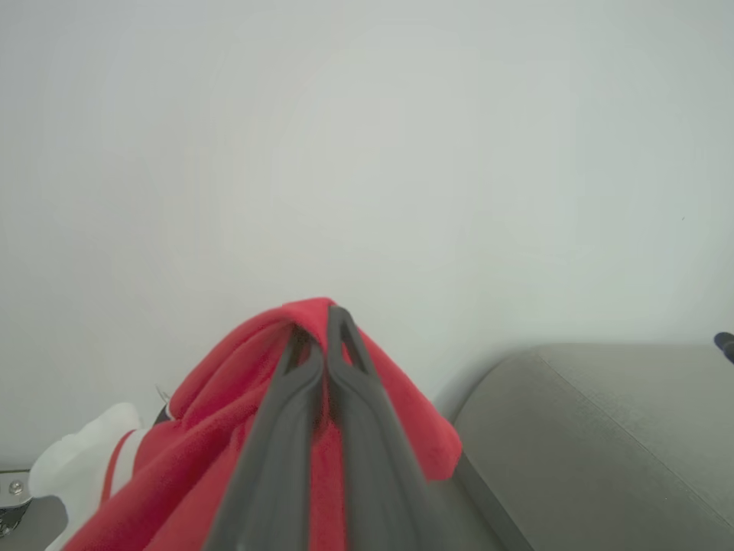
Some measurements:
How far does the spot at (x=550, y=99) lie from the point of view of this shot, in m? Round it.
approx. 0.49 meters
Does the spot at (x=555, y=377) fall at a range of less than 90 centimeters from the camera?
yep
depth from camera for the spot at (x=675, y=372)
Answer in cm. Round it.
approx. 68 centimeters
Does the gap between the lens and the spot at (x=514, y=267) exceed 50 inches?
nope
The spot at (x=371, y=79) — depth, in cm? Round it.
approx. 39 centimeters
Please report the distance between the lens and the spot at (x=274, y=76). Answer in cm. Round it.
approx. 36 centimeters
